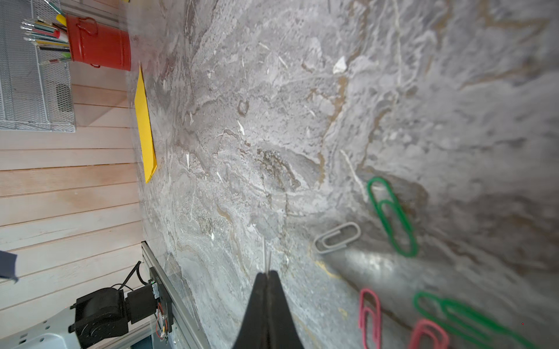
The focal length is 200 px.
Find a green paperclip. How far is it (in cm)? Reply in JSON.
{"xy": [393, 204], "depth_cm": 7.5}
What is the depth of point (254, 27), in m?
0.128
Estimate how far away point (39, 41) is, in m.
0.428
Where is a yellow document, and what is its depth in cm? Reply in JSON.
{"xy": [148, 173], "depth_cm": 46.0}
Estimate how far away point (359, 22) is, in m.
0.079
